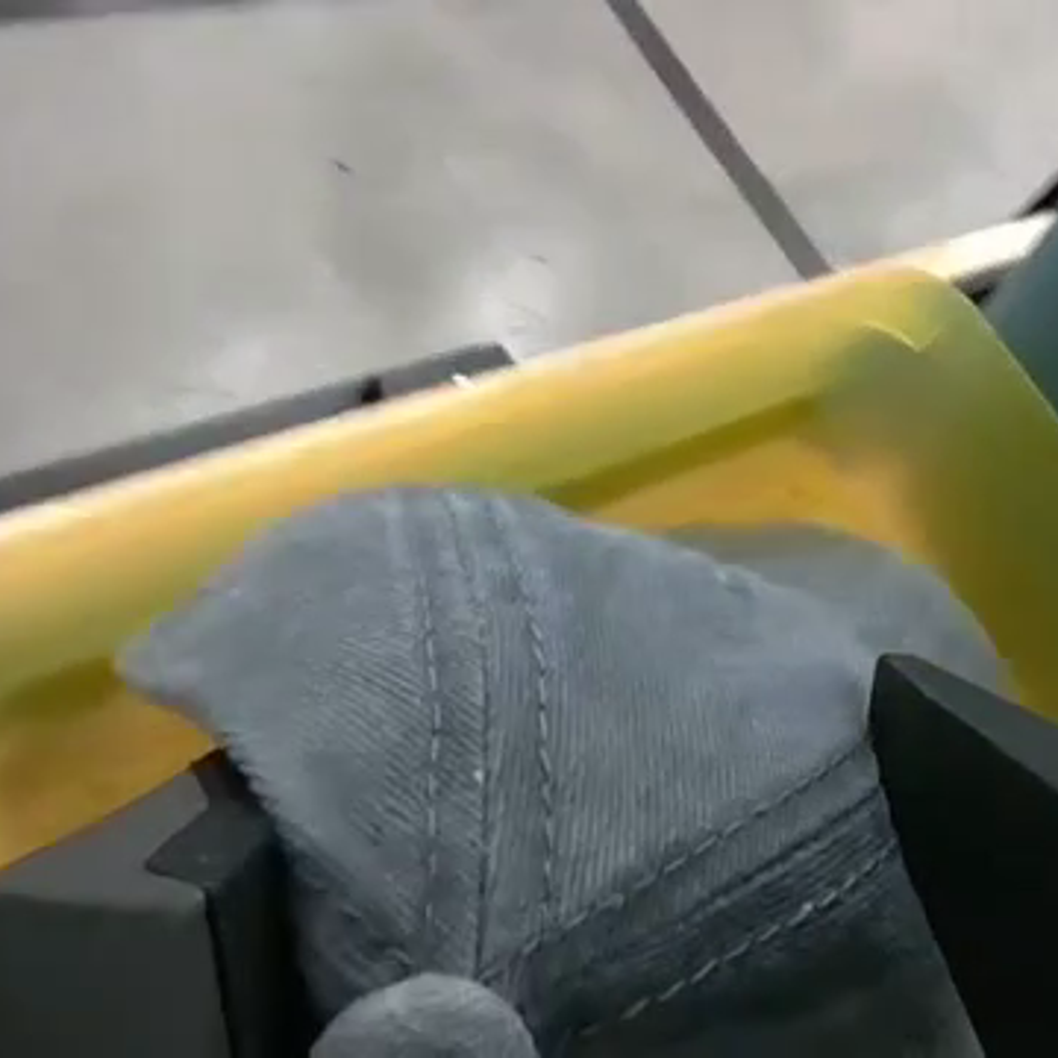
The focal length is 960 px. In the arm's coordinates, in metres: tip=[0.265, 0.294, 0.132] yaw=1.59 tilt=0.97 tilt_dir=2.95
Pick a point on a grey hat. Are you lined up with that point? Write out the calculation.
Grey hat: at (603, 780)
Where the gripper would land if lowered straight down: (667, 703)
Gap right in the image ≈ -0.011 m
Gap up in the image ≈ -0.015 m
Image right, in the arm's axes = (cos(yaw), sin(yaw)) = (cos(1.59), sin(1.59)) = (-0.019, 1.000)
Image up, in the arm's axes = (-sin(yaw), cos(yaw)) = (-1.000, -0.019)
Move = gap right × image right + gap up × image up = -0.011 × (-0.019, 1.000) + (-0.015) × (-1.000, -0.019) = (0.015, -0.011) m
Target = tip + move = (0.265, 0.294) + (0.015, -0.011) = (0.280, 0.283) m
Distance to move = √(0.015² + (-0.011)²) = 0.019 m
Lined up (within 0.02 m)? 0.019 < 0.02, so yes
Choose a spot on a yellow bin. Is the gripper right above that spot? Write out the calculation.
Yellow bin: at (830, 407)
Where the gripper would land if lowered straight down: (667, 703)
Gap right in the image ≈ 0.097 m
Gap up in the image ≈ 0.147 m
Image right, in the arm's axes = (cos(yaw), sin(yaw)) = (cos(1.59), sin(1.59)) = (-0.019, 1.000)
Image up, in the arm's axes = (-sin(yaw), cos(yaw)) = (-1.000, -0.019)
Move = gap right × image right + gap up × image up = 0.097 × (-0.019, 1.000) + 0.147 × (-1.000, -0.019) = (-0.149, 0.094) m
Target = tip + move = (0.265, 0.294) + (-0.149, 0.094) = (0.116, 0.388) m
Distance to move = √((-0.149)² + 0.094²) = 0.176 m
Lined up (within 0.02 m)? 0.176 ≥ 0.02, so no
